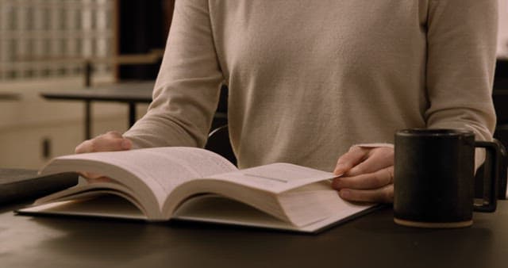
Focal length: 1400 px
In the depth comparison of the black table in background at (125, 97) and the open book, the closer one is the open book.
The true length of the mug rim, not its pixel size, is 8 cm.
